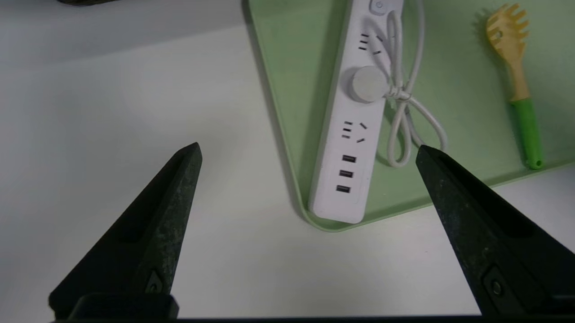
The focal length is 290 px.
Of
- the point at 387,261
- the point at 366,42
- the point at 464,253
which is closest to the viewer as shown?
the point at 464,253

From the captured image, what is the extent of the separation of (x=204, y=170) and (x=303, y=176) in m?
0.098

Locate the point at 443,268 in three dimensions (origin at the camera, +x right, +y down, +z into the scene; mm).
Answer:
(165, 111, 304)

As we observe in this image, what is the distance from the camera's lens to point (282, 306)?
0.286 m

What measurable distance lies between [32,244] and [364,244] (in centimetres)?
31.9

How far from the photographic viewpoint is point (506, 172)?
31.1 cm

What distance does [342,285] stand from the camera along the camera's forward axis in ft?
0.961

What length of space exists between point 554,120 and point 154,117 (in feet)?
1.408

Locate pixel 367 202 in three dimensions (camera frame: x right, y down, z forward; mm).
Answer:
(82, 41, 296)

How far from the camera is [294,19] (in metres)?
0.298

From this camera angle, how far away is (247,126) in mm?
290

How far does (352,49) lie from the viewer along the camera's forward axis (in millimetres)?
269

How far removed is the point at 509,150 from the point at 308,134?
0.727 feet

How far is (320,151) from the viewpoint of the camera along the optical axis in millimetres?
275

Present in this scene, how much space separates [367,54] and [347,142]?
0.086m

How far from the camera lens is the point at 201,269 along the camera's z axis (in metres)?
0.281

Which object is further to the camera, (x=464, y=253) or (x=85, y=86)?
(x=85, y=86)

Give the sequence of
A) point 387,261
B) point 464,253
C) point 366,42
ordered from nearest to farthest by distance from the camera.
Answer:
point 464,253 < point 366,42 < point 387,261

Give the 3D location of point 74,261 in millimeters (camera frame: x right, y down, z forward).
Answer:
(-201, 93, 270)

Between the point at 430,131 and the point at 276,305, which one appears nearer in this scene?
the point at 276,305

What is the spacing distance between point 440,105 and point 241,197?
231 mm

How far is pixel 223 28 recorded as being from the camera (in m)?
0.292

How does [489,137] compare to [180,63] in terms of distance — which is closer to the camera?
[180,63]
